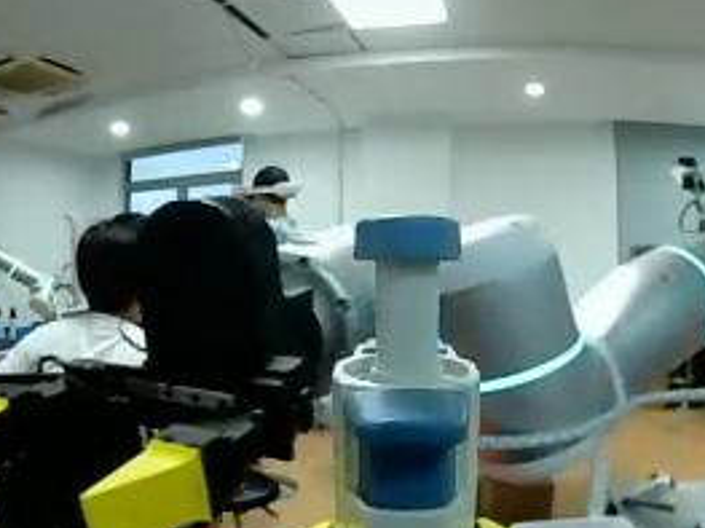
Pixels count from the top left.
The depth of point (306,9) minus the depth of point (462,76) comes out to -0.9 m.
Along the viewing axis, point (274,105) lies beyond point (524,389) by 4.4 m.
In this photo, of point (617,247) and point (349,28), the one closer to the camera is point (349,28).
